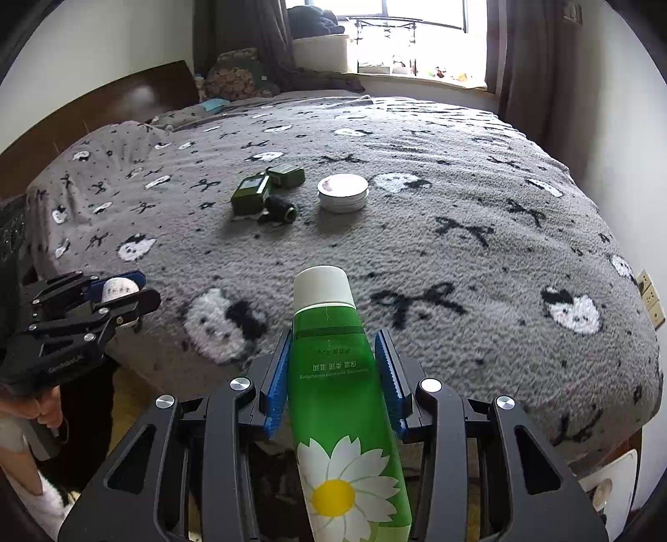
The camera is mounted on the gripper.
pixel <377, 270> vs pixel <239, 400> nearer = pixel <239, 400>
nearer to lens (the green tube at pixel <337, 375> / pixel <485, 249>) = the green tube at pixel <337, 375>
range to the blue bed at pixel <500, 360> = no blue bed in view
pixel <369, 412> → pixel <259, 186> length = 341 millimetres
